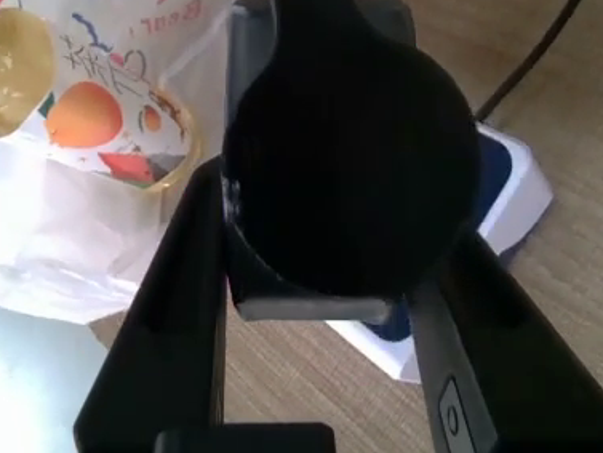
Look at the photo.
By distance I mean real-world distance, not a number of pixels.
Straight-line distance, the point at (x=475, y=402) to the point at (x=549, y=167): 0.18 m.
With the scanner near (x=512, y=196) set to zero depth, the point at (x=490, y=10) sits at 0.06 m.
The z-distance from the camera to the point at (x=475, y=402) is 0.08 m.
The depth of the point at (x=357, y=376) is 0.24 m.
As far as I can tell, the point at (x=19, y=260) is 0.29 m from the camera.
Seen from the camera, of the point at (x=549, y=167) and the point at (x=155, y=212) the further one is the point at (x=155, y=212).
The Euclidean distance from the point at (x=19, y=260) to the scanner near (x=512, y=196) measures 0.26 m.
The point at (x=197, y=130) has a depth from the camera of 0.34 m.
